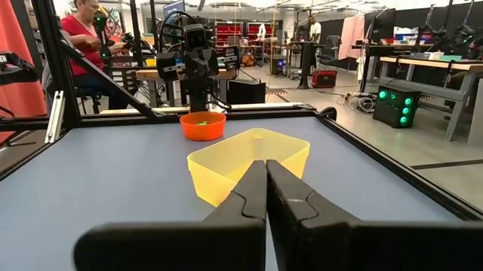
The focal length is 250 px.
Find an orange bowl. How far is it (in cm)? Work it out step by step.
Position in the image: (201, 129)
Opposite edges: (181, 125), (224, 125)
Apparent size = 224 - 181 = 43 px
Actual size: about 10.6 cm
Depth = focal length * actual size / apparent size = 250 * 10.6 / 43 = 61.6 cm
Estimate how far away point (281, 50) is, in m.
5.582
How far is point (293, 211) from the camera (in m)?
0.066
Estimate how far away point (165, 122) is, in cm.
73.9
